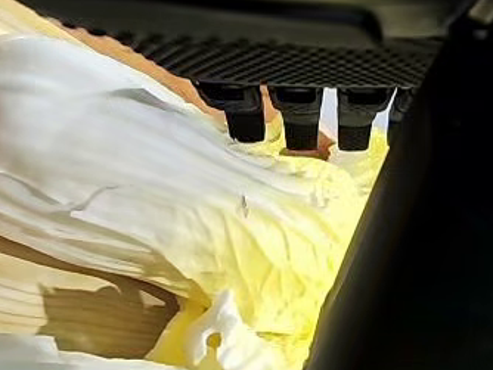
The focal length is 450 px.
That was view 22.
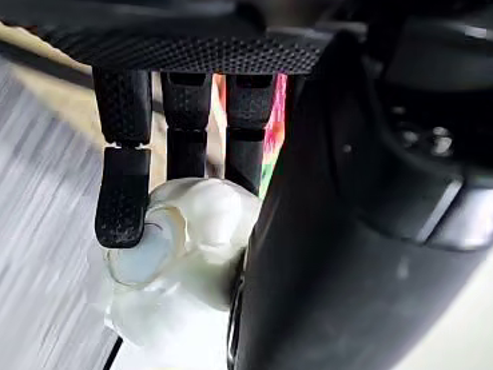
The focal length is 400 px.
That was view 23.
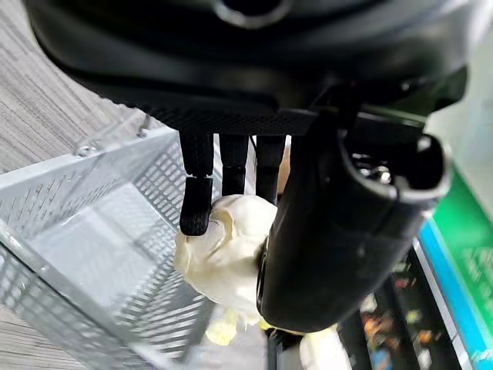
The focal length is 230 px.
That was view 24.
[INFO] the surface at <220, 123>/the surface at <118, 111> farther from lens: The surface at <118, 111>.
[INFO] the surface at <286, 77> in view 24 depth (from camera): 5 cm.
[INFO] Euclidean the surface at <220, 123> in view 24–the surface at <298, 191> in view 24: 4 cm.
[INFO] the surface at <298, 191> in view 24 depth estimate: 6 cm.
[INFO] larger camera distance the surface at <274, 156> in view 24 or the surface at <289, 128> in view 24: The surface at <274, 156> in view 24.
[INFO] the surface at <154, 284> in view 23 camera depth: 13 cm.
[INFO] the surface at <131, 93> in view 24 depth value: 6 cm.
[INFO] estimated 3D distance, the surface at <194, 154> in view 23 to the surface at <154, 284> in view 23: 7 cm.
